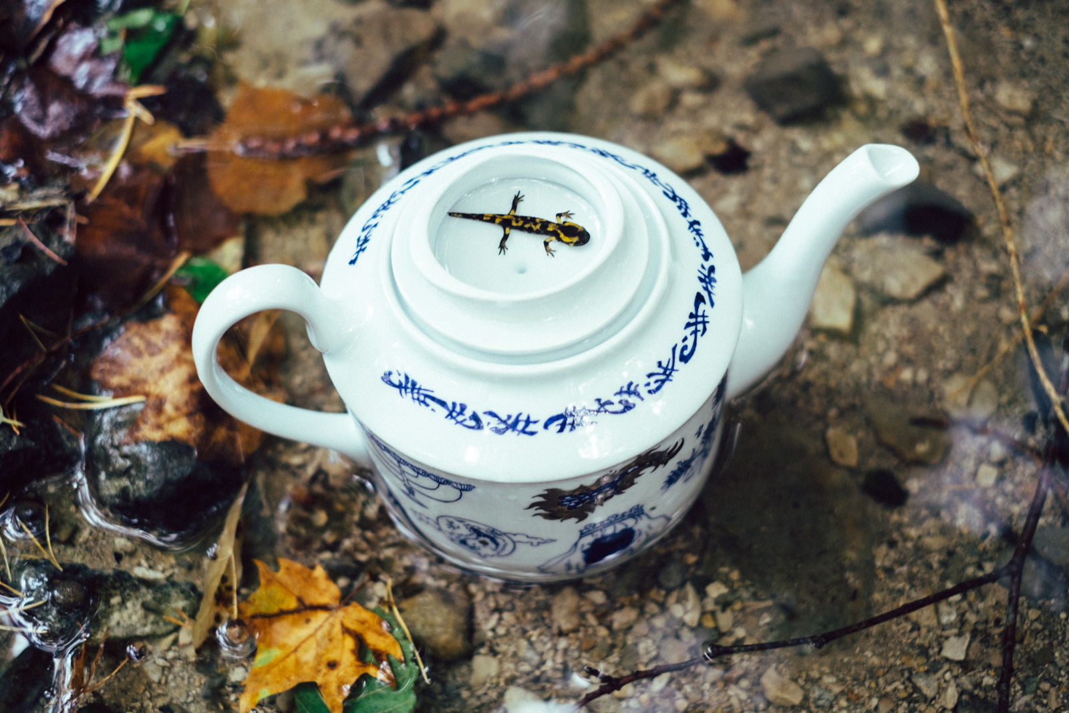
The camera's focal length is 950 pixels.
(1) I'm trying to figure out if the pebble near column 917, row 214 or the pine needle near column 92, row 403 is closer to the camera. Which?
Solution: pine needle
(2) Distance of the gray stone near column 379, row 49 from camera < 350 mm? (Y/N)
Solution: N
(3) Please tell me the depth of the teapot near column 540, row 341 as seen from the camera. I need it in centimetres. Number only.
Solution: 25.9
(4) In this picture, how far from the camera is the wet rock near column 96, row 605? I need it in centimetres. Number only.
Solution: 33.1
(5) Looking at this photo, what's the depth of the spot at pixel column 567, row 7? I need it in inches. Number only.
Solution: 18.1
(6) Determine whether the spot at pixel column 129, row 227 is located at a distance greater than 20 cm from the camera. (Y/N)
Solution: Y
